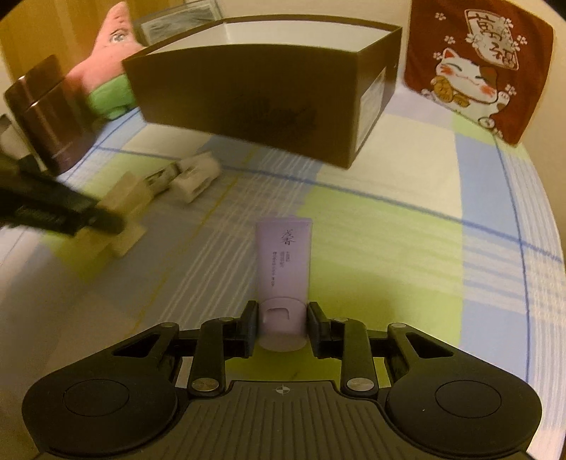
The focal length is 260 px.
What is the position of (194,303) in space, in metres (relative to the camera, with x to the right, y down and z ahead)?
(-0.064, 0.042, 0.181)

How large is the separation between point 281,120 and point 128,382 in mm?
243

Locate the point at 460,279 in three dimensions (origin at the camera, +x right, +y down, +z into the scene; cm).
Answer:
(13.9, 2.7, 17.2)

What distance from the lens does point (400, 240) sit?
0.198 m

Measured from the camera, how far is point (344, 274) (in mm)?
186

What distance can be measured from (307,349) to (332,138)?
17.8 centimetres

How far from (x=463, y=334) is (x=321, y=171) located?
192 mm

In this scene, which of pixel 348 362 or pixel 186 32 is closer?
pixel 348 362

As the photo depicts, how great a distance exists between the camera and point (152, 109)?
31.9cm

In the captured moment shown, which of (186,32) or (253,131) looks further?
(186,32)

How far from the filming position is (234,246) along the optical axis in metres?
0.208

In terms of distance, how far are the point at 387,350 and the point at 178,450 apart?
7.6cm

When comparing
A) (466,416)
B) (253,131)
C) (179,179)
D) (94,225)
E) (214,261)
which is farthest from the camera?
(253,131)

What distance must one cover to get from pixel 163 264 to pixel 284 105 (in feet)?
0.578

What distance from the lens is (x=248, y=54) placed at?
7.37 inches

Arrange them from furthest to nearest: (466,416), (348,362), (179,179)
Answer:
(179,179)
(348,362)
(466,416)

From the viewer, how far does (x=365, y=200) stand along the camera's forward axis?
22.5cm

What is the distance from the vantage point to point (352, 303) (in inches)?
6.80

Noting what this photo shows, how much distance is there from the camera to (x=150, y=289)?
0.621 feet

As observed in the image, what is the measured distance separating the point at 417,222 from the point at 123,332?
255 mm

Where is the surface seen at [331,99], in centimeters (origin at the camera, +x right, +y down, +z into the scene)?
(4.0, -11.9, 19.1)

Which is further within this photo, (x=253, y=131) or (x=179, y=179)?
(x=253, y=131)

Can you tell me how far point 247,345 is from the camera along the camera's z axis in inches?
3.74
